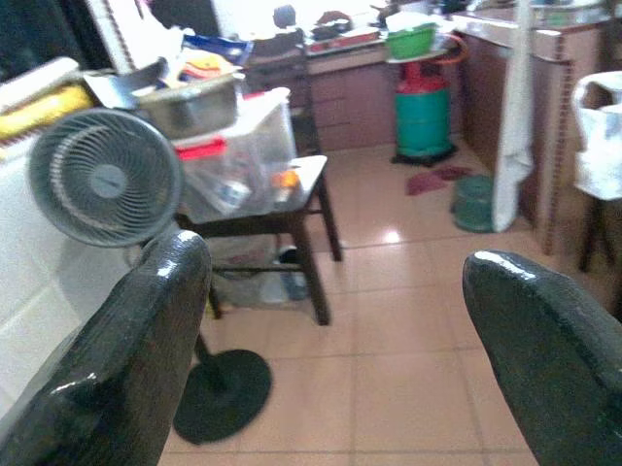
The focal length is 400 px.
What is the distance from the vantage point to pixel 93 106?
3.133 ft

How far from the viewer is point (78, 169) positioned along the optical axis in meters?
0.677

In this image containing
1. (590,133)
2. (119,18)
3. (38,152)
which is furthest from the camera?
(119,18)

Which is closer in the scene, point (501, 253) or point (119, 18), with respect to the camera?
point (501, 253)

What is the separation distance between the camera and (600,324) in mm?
65

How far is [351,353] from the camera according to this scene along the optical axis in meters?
1.104

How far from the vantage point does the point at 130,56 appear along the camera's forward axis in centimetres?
111.9

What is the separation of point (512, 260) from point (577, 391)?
0.110 ft

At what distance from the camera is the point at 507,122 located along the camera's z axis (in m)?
1.255

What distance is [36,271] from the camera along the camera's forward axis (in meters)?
0.773

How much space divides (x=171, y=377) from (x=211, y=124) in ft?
3.032

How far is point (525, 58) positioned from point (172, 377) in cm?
134.7

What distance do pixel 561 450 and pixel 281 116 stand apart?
114.2cm

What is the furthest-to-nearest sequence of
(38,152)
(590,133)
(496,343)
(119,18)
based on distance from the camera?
(119,18)
(590,133)
(38,152)
(496,343)

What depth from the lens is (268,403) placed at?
1019mm

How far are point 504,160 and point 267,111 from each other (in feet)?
2.670

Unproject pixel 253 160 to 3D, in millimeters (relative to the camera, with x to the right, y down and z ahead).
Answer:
(-143, -169, 943)

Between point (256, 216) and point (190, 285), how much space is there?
0.942 m

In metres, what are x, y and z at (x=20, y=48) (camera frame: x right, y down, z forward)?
(-0.665, -0.418, 0.902)

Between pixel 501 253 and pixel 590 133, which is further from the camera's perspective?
pixel 590 133

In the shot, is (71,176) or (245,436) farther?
(245,436)

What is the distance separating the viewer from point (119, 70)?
3.691 ft

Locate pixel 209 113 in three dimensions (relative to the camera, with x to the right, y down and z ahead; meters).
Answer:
(-0.240, -0.275, 0.918)
